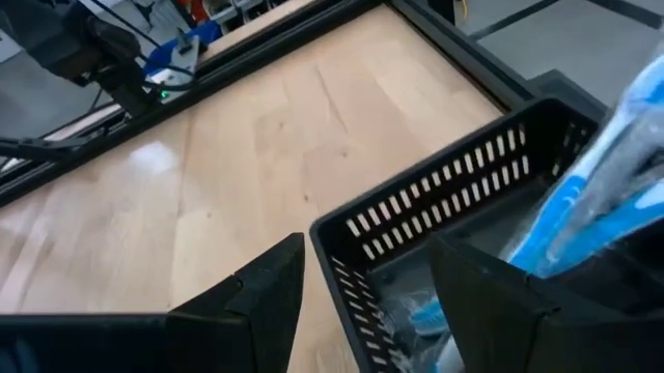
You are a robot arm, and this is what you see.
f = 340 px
### quick check: the black basket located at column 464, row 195 left or right of the tool tip
right

### Teleop check — nudging the hand 6 cm forward, would it still be short of the black basket?
yes

